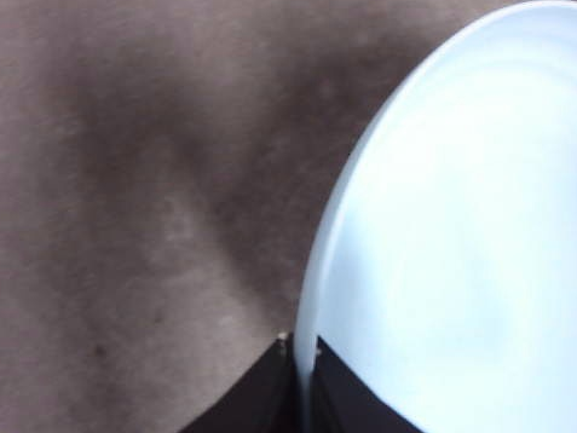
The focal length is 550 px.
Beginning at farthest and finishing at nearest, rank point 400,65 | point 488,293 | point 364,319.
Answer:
point 400,65 → point 488,293 → point 364,319

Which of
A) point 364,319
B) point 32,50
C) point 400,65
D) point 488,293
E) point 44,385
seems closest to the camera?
point 364,319

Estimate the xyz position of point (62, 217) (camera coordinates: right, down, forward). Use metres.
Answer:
(-0.110, 0.000, 0.271)

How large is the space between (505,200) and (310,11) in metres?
0.176

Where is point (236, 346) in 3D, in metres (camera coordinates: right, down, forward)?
(-0.025, 0.064, 0.267)

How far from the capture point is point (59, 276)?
265 mm

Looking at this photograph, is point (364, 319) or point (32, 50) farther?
point (32, 50)

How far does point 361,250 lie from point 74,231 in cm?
16.8

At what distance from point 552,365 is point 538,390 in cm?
1.1

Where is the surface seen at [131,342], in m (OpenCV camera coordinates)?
(-0.075, 0.061, 0.262)

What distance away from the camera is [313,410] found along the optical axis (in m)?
0.106

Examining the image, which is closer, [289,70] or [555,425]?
[555,425]

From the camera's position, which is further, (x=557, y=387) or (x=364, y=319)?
(x=557, y=387)

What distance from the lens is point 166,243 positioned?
0.273 metres

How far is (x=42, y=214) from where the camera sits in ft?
0.885

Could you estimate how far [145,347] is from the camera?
0.860ft

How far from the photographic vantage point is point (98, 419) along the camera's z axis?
9.96 inches

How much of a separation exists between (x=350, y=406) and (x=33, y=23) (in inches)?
10.86

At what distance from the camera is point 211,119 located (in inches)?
11.40

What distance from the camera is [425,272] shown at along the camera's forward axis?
171 millimetres

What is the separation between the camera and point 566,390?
7.74 inches

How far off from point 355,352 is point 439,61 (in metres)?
0.087

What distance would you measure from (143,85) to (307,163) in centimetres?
9.4
